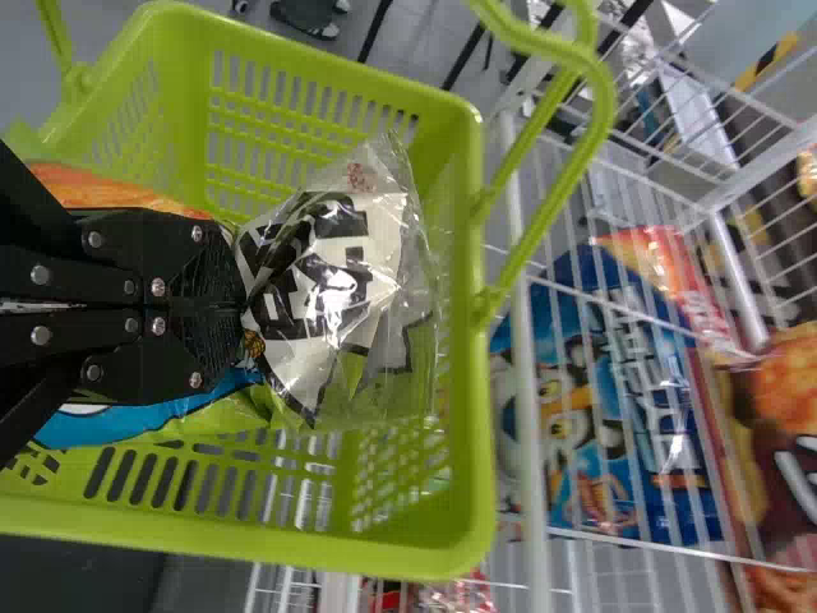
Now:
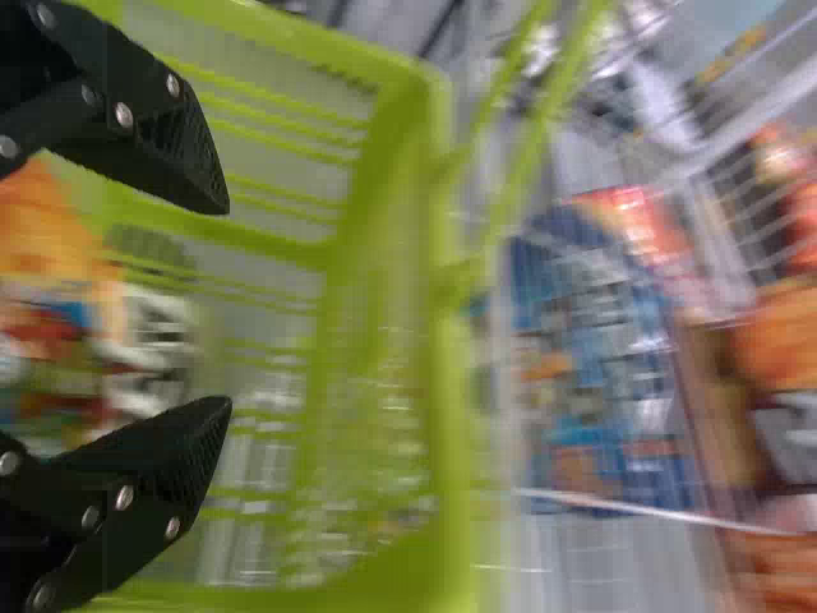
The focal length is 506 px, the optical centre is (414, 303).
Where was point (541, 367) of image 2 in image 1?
[571, 399]
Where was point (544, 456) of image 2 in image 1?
[573, 485]
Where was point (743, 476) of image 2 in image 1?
[763, 515]
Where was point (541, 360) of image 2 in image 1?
[571, 393]
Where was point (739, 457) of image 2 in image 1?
[759, 497]
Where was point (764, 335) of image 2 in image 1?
[778, 378]
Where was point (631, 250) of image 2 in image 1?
[659, 286]
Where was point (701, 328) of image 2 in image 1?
[726, 369]
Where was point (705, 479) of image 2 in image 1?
[726, 515]
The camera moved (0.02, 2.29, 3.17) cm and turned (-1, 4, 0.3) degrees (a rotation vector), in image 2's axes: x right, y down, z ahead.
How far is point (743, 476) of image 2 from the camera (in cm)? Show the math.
In image 1: (763, 515)
Lens distortion: small
Without the rotation = (763, 515) rotated by (1, -4, -0.3) degrees = (712, 494)
Shift in x = 712 - 743 = -31 px
Pixels from centre = 712 - 414 = 298 px
Depth = (focal length * move right - pixels from centre * move ahead) / shift = (506 * 0.02 - 298 * 3.17) / (-31) = (10.12 - 944.66) / (-31) = -934.54 / (-31) = 30.1 cm
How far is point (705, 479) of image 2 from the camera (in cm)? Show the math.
In image 1: (726, 515)
Lens distortion: small
Without the rotation = (726, 515) rotated by (1, -4, -0.3) degrees = (678, 495)
Shift in x = 678 - 705 = -27 px
Pixels from centre = 678 - 414 = 264 px
Depth = (focal length * move right - pixels from centre * move ahead) / shift = (506 * 0.02 - 264 * 3.17) / (-27) = (10.12 - 836.88) / (-27) = -826.76 / (-27) = 30.6 cm
